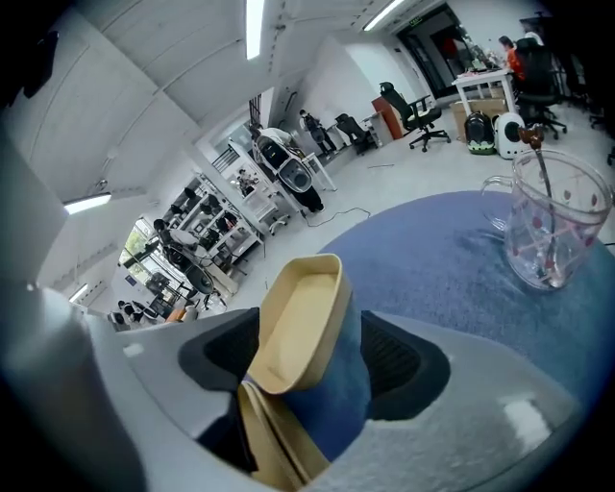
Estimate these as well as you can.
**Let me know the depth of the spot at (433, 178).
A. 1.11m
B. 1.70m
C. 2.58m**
A

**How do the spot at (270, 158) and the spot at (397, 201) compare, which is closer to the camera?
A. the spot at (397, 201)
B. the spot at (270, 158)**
A

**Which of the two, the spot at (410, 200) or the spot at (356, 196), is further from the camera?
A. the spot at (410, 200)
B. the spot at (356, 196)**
B

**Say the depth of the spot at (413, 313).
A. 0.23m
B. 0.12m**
B

